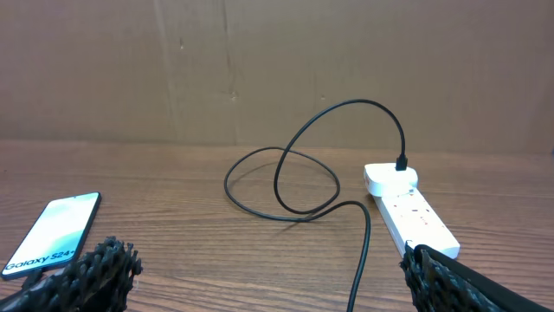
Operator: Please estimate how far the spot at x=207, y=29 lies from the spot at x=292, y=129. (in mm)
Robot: 267 mm
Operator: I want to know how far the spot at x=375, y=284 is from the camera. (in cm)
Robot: 30.0 cm
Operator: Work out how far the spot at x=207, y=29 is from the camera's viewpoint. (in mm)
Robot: 559 mm
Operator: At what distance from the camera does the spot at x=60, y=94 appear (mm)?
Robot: 675 mm
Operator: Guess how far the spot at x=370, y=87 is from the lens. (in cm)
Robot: 55.9 cm
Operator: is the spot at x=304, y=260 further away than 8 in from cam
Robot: yes
